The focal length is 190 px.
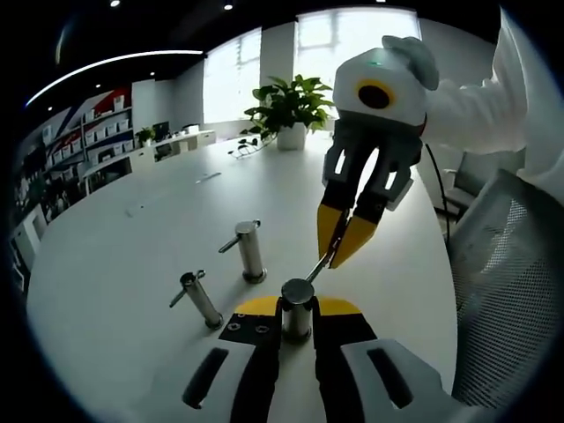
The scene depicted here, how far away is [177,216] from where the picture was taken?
0.304m

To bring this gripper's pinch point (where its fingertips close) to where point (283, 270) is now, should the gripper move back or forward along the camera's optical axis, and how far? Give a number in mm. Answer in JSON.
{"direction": "forward", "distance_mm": 90}

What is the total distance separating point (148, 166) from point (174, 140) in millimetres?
2482

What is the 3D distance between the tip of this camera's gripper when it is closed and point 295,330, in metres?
0.028

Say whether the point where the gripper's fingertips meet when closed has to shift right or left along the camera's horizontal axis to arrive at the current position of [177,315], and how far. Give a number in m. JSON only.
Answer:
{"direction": "left", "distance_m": 0.119}

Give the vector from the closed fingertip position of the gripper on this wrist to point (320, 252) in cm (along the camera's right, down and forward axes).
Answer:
(1.8, -2.9, 3.2)

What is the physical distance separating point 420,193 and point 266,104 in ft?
2.470

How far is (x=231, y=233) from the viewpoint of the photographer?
10.43 inches

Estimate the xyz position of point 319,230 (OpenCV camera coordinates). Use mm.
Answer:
(20, 12, 149)

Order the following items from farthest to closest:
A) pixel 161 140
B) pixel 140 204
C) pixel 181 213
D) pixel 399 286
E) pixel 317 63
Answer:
pixel 161 140 → pixel 317 63 → pixel 140 204 → pixel 181 213 → pixel 399 286

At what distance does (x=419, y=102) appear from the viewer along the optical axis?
0.091 metres

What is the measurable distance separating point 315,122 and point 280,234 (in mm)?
701

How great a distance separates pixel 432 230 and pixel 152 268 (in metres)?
0.447

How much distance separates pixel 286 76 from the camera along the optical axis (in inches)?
86.57

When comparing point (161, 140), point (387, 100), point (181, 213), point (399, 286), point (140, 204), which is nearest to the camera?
point (387, 100)

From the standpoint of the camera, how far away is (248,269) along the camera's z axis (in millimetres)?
181

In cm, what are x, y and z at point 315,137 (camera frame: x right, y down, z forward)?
(14.9, -55.3, 124.3)

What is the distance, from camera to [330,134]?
56.46 inches

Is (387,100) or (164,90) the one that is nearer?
(387,100)

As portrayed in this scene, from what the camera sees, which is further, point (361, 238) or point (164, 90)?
point (164, 90)

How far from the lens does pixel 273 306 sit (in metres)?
0.098

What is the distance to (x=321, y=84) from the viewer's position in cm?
65.6

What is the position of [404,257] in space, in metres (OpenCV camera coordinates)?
(0.149, 0.057, 0.217)

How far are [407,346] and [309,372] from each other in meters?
0.090

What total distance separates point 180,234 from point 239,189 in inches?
7.33

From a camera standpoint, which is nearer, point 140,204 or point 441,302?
point 441,302

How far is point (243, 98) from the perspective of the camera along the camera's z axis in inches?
112.09
